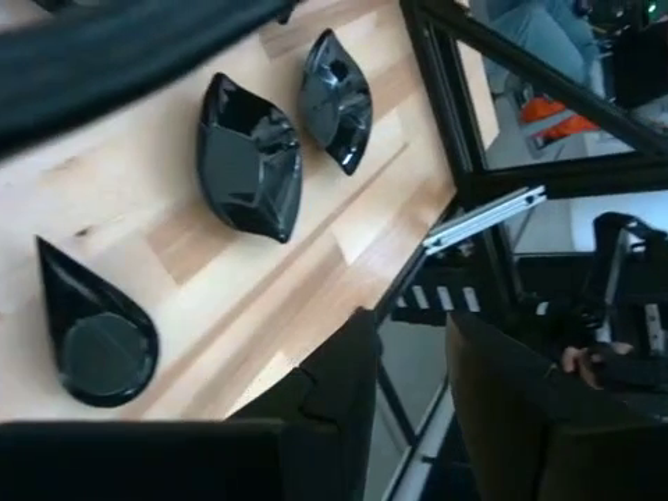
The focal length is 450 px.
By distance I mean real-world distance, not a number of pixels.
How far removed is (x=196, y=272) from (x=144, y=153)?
0.248ft

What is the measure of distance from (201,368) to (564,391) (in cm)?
25.9

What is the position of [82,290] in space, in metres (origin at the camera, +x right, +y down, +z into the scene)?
(-0.118, 0.019, 0.222)

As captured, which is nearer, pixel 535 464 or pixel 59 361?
pixel 535 464

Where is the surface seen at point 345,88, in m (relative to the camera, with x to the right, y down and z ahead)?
(0.010, -0.131, 0.366)

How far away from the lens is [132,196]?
26.1 cm

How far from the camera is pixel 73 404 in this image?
235 mm

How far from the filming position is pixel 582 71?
1869 millimetres

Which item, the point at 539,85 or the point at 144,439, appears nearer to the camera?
the point at 144,439

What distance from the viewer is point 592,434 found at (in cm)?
4.6

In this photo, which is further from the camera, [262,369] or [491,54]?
[491,54]

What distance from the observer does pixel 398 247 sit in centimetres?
46.5

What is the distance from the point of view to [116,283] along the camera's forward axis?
0.252m

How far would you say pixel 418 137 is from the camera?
500 mm

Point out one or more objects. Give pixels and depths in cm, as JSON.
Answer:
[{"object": "table", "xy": [343, 206], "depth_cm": 39.9}, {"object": "teardrop plate", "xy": [91, 327], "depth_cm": 23.0}]

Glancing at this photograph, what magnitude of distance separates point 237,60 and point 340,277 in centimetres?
18.7

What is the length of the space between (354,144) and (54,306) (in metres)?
0.237

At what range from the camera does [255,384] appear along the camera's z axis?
321 millimetres
